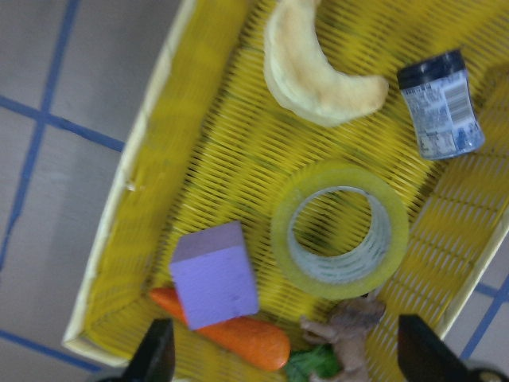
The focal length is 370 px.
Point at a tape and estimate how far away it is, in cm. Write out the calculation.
Pixel: (351, 274)
Edge pixels: (274, 210), (404, 253)
Span in pixels = sqrt((404 - 274)**2 + (253 - 210)**2) = 137 px
Physical span ~ 11.1 cm
Distance = focal length * physical span / span in pixels = 370 * 11.1 / 137 = 30.0 cm
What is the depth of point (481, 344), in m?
0.38
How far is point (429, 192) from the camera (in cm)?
34.0
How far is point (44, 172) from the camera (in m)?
0.35
